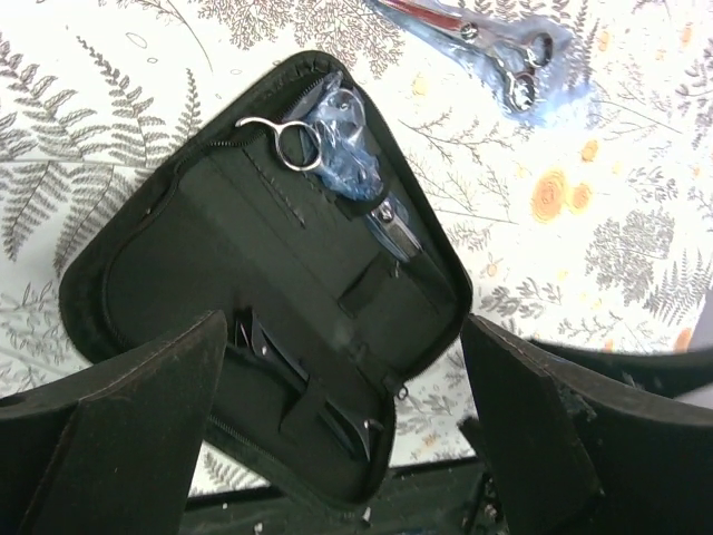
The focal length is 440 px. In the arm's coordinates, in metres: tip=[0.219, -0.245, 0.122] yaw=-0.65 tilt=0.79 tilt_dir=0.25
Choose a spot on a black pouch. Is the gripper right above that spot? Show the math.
Black pouch: at (231, 233)
Going straight down, the gripper lands at: (247, 261)
Gap right in the image ≈ -0.005 m
Gap up in the image ≈ 0.015 m
Image right, in the arm's axes = (cos(yaw), sin(yaw)) = (cos(-0.65), sin(-0.65)) = (0.796, -0.605)
Image up, in the arm's axes = (-sin(yaw), cos(yaw)) = (0.605, 0.796)
Move = gap right * image right + gap up * image up = -0.005 * (0.796, -0.605) + 0.015 * (0.605, 0.796) = (0.005, 0.015) m
New position = tip + move = (0.219, -0.245) + (0.005, 0.015) = (0.224, -0.230) m
Length of the move = sqrt(0.005^2 + 0.015^2) = 0.016 m
Lined up (within 0.02 m)? 0.016 < 0.02, so yes
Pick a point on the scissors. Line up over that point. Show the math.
Scissors: at (520, 83)
Going straight down, the gripper lands at: (247, 261)
Gap right in the image ≈ 0.201 m
Gap up in the image ≈ 0.101 m
Image right, in the arm's axes = (cos(yaw), sin(yaw)) = (cos(-0.65), sin(-0.65)) = (0.796, -0.605)
Image up, in the arm's axes = (-sin(yaw), cos(yaw)) = (0.605, 0.796)
Move = gap right * image right + gap up * image up = 0.201 * (0.796, -0.605) + 0.101 * (0.605, 0.796) = (0.221, -0.041) m
New position = tip + move = (0.219, -0.245) + (0.221, -0.041) = (0.440, -0.286) m
Length of the move = sqrt(0.221^2 + (-0.041)^2) = 0.225 m
Lined up already (within 0.02 m)? 0.225 >= 0.02, so no
